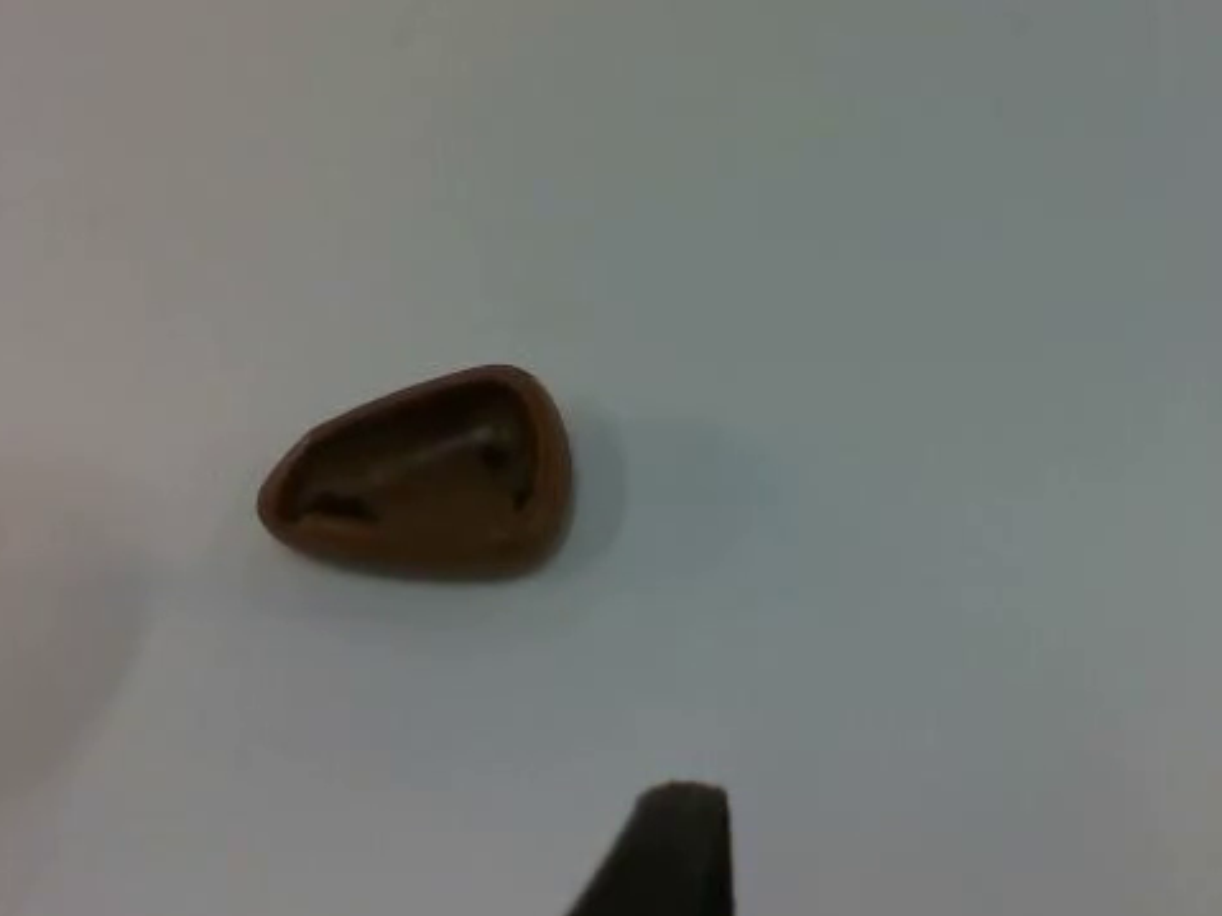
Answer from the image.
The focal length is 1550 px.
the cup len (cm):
9.4
